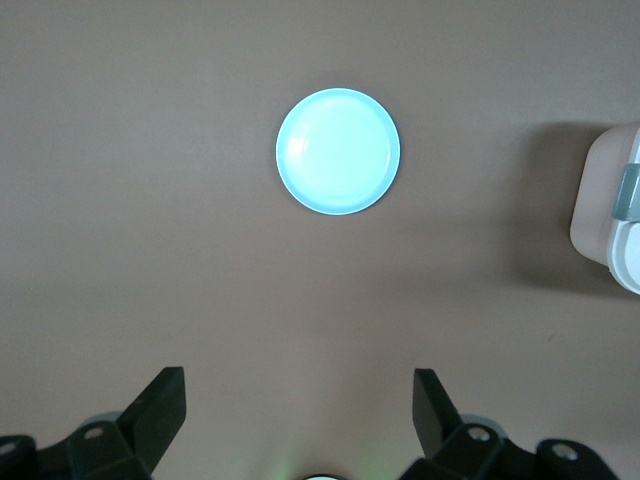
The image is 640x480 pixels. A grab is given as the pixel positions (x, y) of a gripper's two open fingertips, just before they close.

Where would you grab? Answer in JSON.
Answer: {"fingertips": [[346, 151], [402, 132]]}

